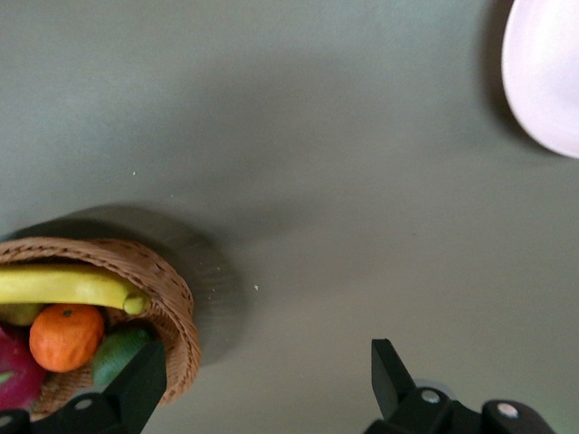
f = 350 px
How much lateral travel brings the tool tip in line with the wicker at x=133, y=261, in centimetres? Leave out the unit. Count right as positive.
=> -13.7
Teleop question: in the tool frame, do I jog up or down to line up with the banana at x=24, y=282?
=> down
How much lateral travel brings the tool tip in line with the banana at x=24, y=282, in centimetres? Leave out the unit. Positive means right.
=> -25.0
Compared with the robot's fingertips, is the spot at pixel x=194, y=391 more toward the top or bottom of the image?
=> bottom
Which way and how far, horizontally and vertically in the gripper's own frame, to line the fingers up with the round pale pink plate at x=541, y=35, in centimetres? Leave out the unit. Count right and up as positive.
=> [+19.4, +18.2]
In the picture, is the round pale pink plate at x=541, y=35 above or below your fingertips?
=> above
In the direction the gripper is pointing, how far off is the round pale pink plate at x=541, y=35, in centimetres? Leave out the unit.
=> 11.0
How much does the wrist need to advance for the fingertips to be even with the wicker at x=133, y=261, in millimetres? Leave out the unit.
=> 168
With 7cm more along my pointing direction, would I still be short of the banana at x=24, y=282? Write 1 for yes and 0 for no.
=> 1
